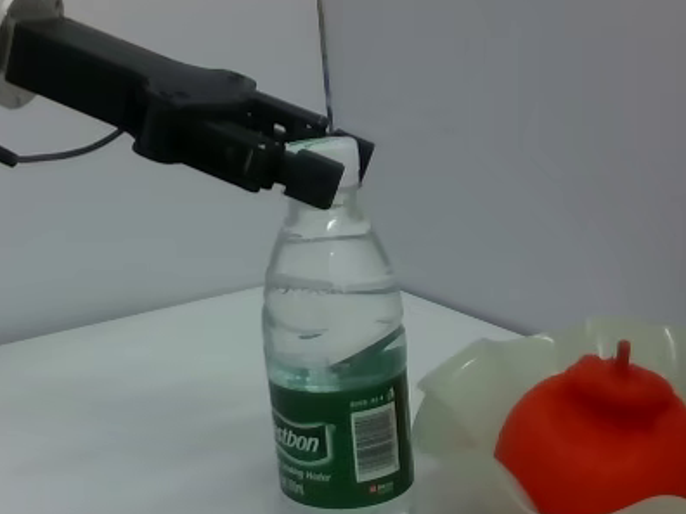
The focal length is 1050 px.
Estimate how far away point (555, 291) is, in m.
0.659
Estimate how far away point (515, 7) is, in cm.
62.9
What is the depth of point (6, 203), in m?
0.793
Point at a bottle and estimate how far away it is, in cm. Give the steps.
Position in the image: (333, 333)
Edge pixels: (265, 356), (403, 345)
Span in pixels = sqrt((403 - 265)^2 + (356 - 345)^2) = 138 px
True span: about 5.7 cm
Depth = focal length * true span / span in pixels = 1050 * 5.7 / 138 = 43.4 cm
